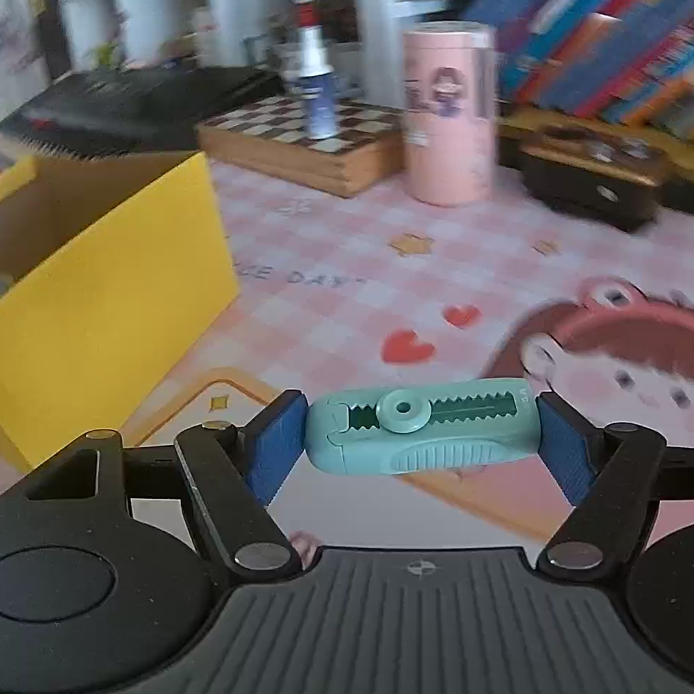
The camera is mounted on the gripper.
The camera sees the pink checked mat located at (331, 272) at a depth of 16 inches.
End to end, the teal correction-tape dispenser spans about 2 inches.
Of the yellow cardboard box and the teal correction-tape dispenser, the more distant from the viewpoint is the yellow cardboard box.
